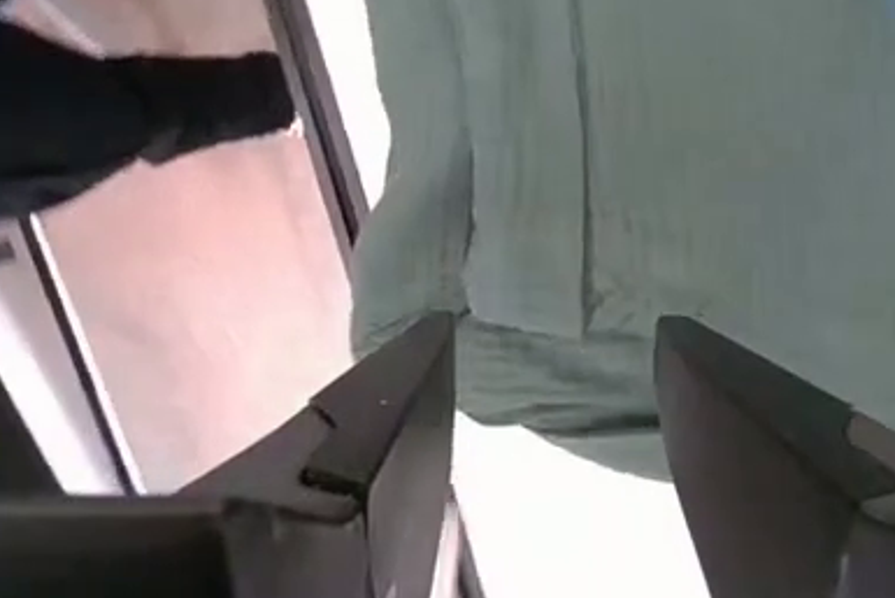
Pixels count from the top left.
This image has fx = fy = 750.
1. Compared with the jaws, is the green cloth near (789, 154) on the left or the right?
Right, that's it.
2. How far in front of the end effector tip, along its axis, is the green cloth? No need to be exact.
The green cloth: 5 in.
